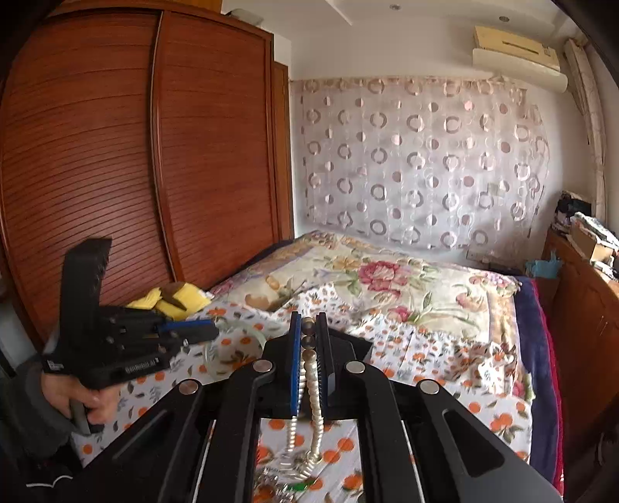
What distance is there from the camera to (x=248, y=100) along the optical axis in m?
1.030

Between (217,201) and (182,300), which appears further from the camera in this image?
(217,201)

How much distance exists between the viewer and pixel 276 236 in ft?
4.929

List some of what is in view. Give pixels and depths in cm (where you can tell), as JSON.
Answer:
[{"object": "bangle", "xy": [236, 344]}, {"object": "pearl necklace", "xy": [310, 372]}, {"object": "wooden wardrobe", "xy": [116, 155], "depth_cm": 60.0}]

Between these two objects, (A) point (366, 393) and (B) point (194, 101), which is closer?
(A) point (366, 393)

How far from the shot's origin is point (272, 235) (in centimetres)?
147.4

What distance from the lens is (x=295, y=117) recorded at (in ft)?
6.766

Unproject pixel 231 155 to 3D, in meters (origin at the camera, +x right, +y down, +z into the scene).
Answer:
(-0.379, -0.519, 1.050)

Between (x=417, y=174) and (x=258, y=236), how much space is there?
4.510ft

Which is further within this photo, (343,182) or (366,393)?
(343,182)

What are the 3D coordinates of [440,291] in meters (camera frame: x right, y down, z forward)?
(0.614, 0.141, 0.977)

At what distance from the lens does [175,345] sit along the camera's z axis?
0.170 m

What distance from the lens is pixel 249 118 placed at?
1077 mm

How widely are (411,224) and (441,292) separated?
110.8cm

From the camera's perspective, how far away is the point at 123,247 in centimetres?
71.7

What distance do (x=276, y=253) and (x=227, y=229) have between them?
0.302 meters

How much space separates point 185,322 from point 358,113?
2136 millimetres

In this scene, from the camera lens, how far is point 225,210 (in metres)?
1.105
